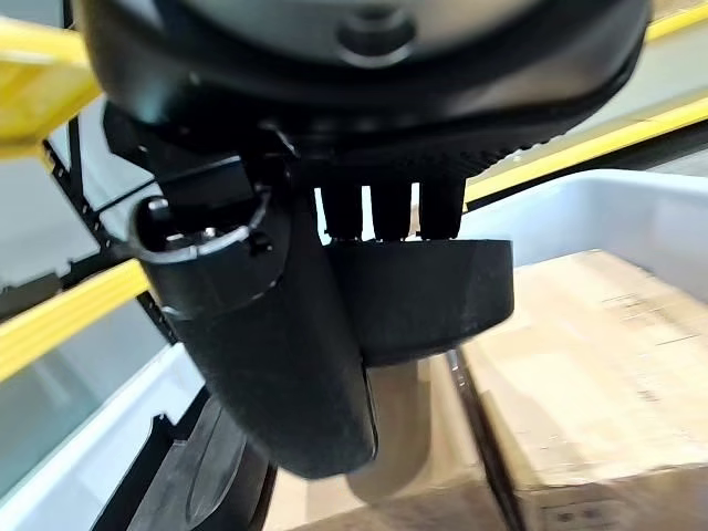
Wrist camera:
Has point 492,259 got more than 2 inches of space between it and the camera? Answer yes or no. yes
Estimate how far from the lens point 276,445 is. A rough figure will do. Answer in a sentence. The camera sees point 276,445 at a depth of 3 inches.
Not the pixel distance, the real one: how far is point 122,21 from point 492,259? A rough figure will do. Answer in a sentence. The 3D distance between point 122,21 and point 492,259 comes to 4 inches.
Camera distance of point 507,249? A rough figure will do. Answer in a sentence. From where the picture was taken, point 507,249 is about 4 inches away.
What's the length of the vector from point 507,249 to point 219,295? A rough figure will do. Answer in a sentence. Measured in 3D, the distance from point 507,249 to point 219,295 is 3 inches.
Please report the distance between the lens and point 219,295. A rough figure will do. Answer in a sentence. The estimated depth of point 219,295 from the camera is 2 inches.
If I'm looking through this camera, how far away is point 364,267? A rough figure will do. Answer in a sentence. The range from the camera to point 364,267 is 3 inches.
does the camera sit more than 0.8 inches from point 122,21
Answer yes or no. yes
